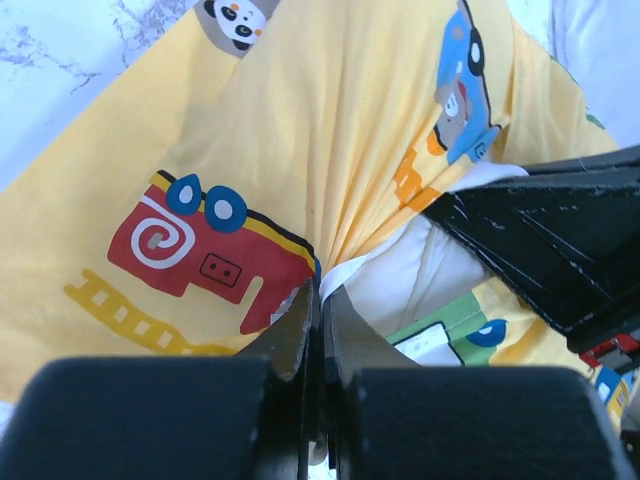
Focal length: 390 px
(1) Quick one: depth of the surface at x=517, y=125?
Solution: About 187 millimetres.
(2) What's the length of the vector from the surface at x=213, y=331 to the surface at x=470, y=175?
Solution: About 124 millimetres.
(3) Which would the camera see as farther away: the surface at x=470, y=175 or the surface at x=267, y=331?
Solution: The surface at x=470, y=175.
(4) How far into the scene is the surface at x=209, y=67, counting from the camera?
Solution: About 189 millimetres.
